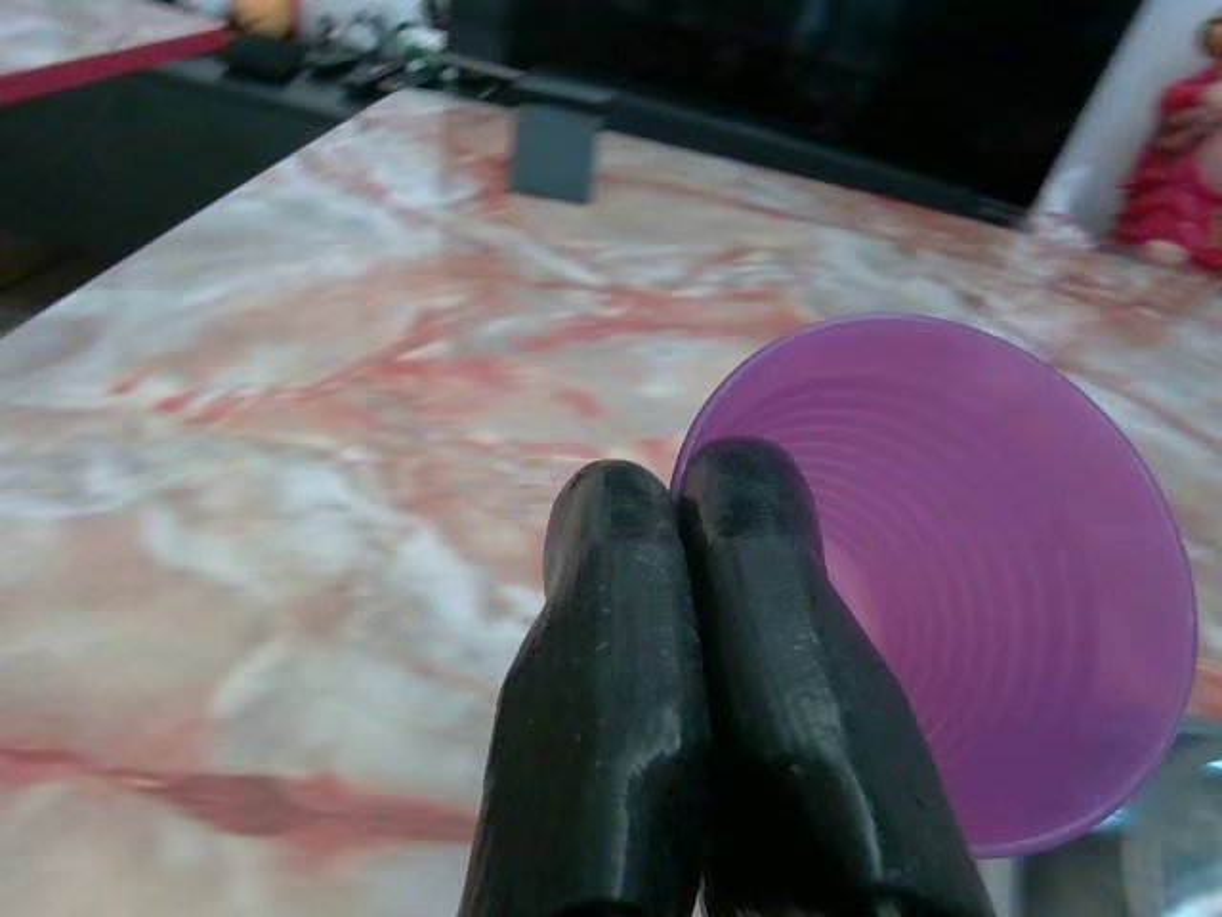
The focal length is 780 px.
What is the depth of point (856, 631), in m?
0.068
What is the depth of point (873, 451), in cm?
14.2
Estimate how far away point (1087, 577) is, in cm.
12.2
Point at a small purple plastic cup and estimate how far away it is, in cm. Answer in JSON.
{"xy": [1003, 545], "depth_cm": 13.4}
